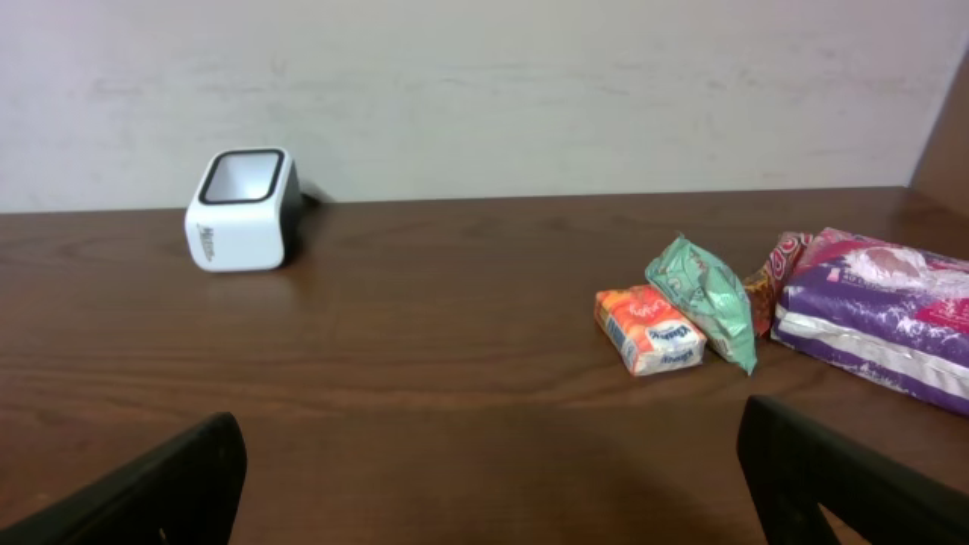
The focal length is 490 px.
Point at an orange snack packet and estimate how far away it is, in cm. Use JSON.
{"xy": [657, 339], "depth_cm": 34.0}
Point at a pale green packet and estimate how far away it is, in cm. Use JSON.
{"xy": [688, 273], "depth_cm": 37.5}
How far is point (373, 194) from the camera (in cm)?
60.2
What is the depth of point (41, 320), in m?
0.42
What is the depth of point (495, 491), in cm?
27.1
